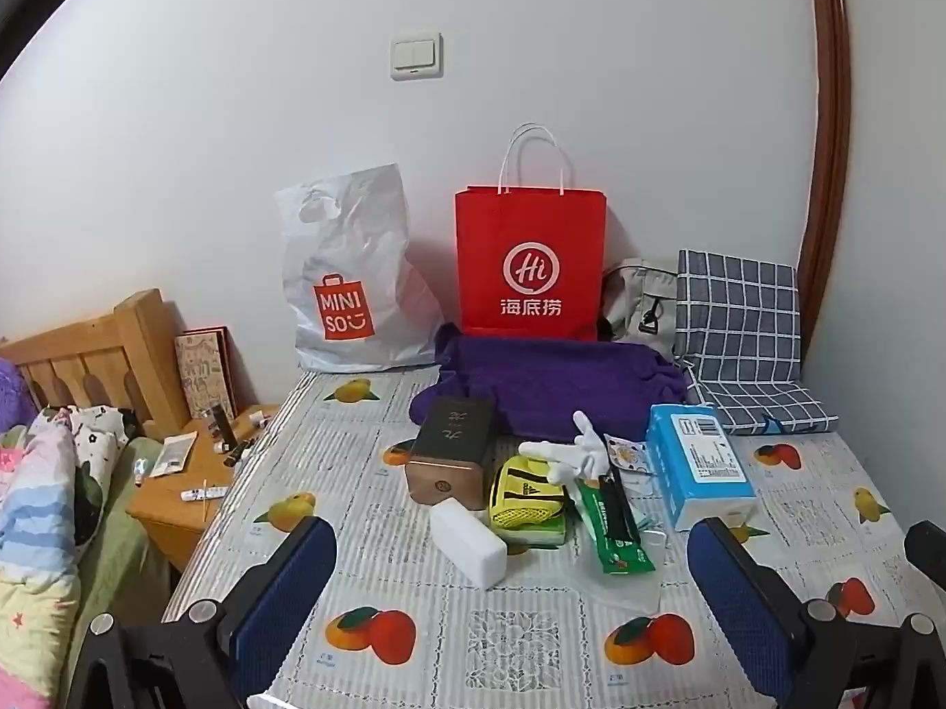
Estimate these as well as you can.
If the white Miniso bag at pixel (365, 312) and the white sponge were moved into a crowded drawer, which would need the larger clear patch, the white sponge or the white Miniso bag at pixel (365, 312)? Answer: the white Miniso bag
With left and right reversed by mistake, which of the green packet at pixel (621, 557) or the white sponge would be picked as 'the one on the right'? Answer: the white sponge
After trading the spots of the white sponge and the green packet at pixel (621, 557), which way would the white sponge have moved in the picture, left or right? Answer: right
